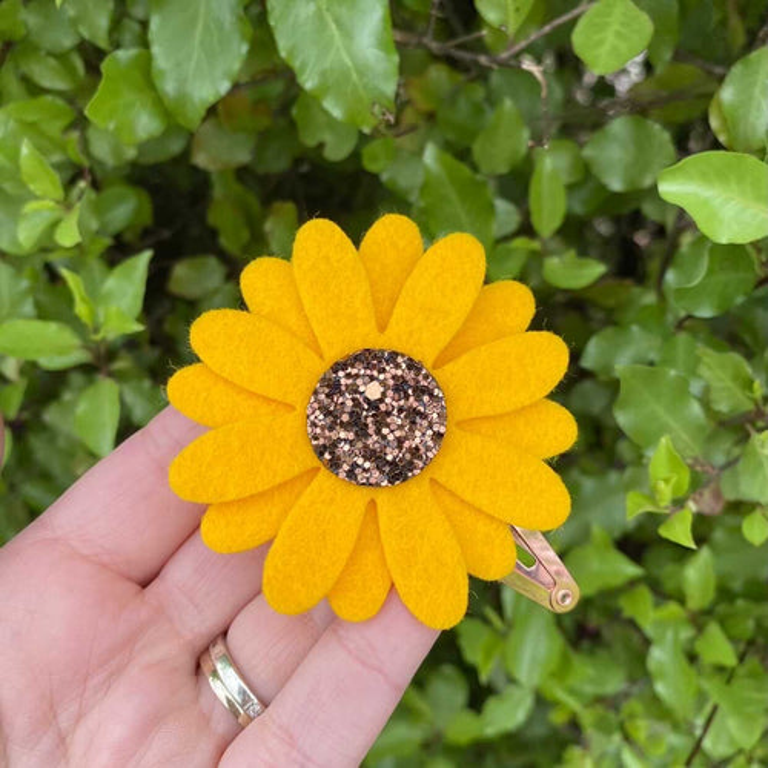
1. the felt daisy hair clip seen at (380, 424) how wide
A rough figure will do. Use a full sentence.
The width of the felt daisy hair clip seen at (380, 424) is 3 in.
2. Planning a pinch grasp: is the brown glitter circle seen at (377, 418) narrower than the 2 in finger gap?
yes
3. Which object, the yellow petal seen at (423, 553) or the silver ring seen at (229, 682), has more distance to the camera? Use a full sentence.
Between the yellow petal seen at (423, 553) and the silver ring seen at (229, 682), the greater distance from the camera belongs to the silver ring.
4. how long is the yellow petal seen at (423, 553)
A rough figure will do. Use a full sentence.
At its longest, the yellow petal seen at (423, 553) measures roughly 1 in.
